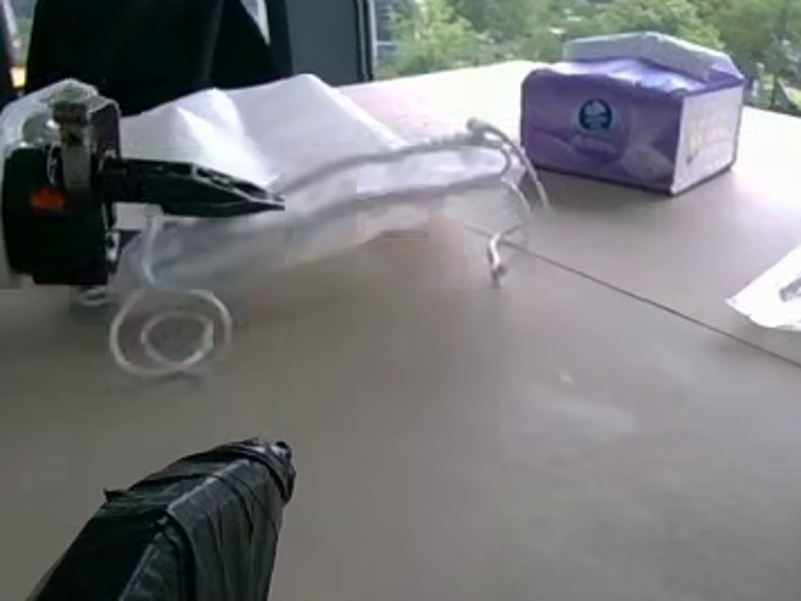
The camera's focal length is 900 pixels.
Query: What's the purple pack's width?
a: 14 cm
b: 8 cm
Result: a
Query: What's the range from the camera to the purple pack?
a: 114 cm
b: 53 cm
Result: b
